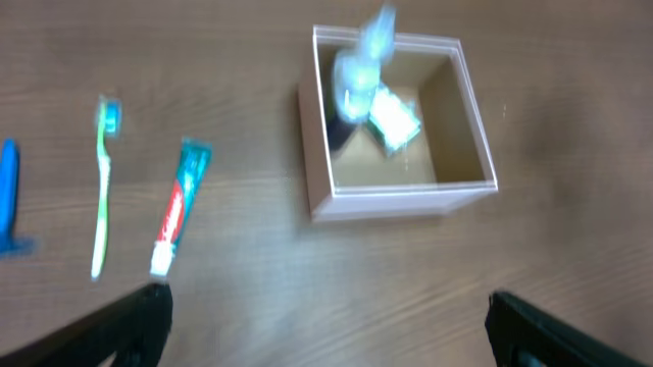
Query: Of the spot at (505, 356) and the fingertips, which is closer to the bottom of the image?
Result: the spot at (505, 356)
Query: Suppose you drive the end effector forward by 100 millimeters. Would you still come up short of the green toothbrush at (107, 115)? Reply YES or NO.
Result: YES
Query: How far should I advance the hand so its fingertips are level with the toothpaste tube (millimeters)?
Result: 290
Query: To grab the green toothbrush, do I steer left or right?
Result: left
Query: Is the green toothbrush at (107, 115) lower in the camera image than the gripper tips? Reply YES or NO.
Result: NO
